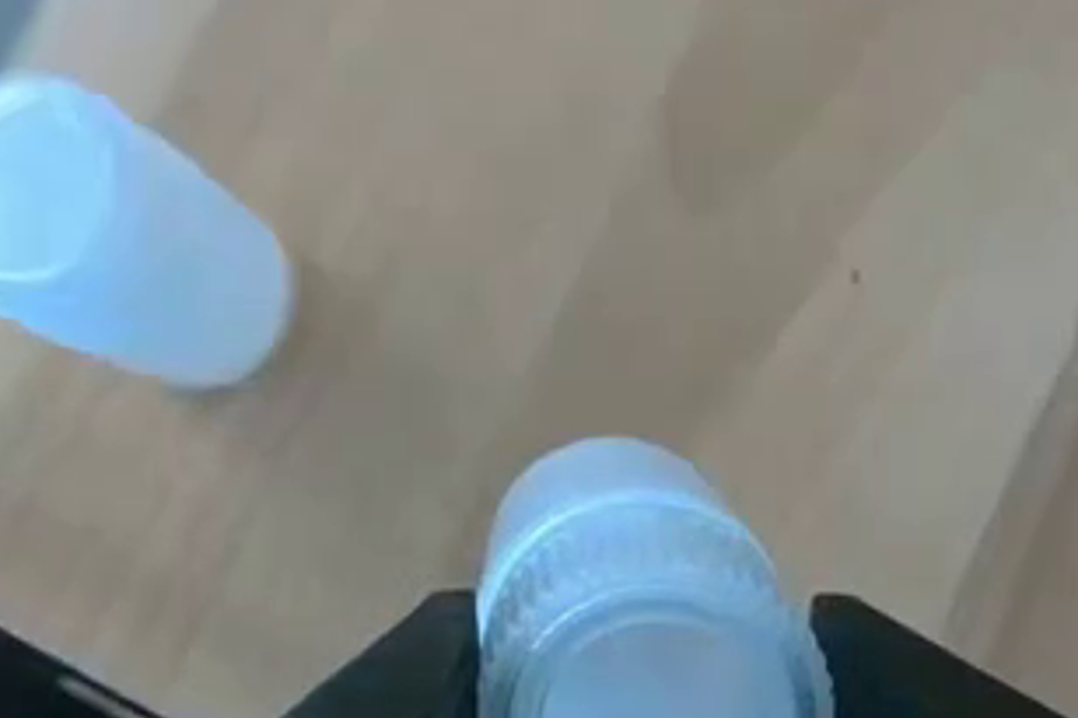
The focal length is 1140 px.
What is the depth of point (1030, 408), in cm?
18.5
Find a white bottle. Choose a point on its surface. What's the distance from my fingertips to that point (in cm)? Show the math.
Where the fingertips would meet: pixel (665, 652), depth ≈ 11.0 cm
White bottle: pixel (75, 229), depth ≈ 14.1 cm
Ahead = object depth - fingertip depth = 14.1 - 11.0 = 3.1 cm
Right of the fingertips ≈ -7.0 cm
Down from the fingertips ≈ -4.7 cm
Distance = sqrt(ahead^2 + right^2 + down^2) = sqrt(3.1^2 + (-7.0)^2 + (-4.7)^2) = 9.0 cm
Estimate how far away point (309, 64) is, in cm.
20.4
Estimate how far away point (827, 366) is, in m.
0.19
